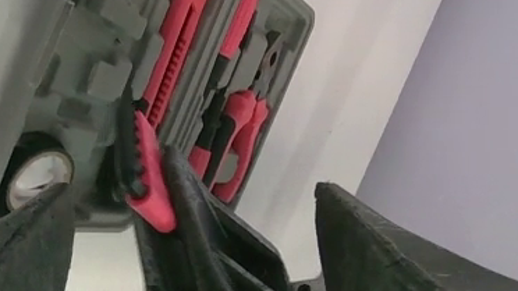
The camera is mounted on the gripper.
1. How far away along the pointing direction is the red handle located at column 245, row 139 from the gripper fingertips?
0.196 m
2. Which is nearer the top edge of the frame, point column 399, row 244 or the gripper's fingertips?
the gripper's fingertips
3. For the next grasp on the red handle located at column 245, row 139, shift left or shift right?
right
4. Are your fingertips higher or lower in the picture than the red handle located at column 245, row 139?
lower
